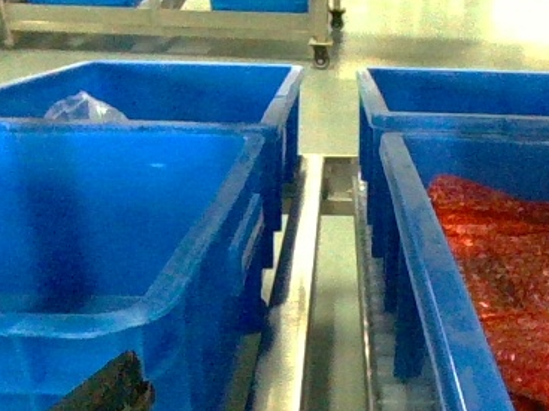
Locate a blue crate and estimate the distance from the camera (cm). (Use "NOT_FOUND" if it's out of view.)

[448, 362], 18.9 centimetres

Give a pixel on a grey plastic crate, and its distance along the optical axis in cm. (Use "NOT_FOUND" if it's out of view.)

NOT_FOUND

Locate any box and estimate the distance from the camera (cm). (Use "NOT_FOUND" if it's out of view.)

[44, 256], 56.5 centimetres

